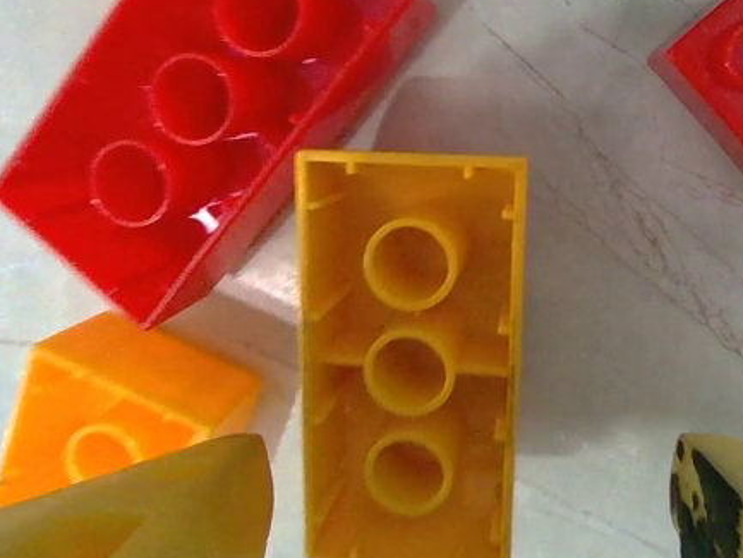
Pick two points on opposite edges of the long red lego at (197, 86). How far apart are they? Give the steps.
Actual size ≈ 3.1 cm
Edges: (112, 15), (292, 164)
Size in pixels = sqrt((292 - 112)^2 + (164 - 15)^2) = 234 px
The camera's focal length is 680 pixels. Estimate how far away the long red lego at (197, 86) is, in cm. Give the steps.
Depth = focal length * actual size / size in pixels = 680 * 3.1 / 234 = 9.0 cm
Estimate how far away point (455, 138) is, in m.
0.11
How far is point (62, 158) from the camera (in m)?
0.10
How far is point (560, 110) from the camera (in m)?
0.11
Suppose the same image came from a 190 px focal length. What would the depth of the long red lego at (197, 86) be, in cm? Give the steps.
Depth = focal length * actual size / size in pixels = 190 * 3.1 / 234 = 2.5 cm
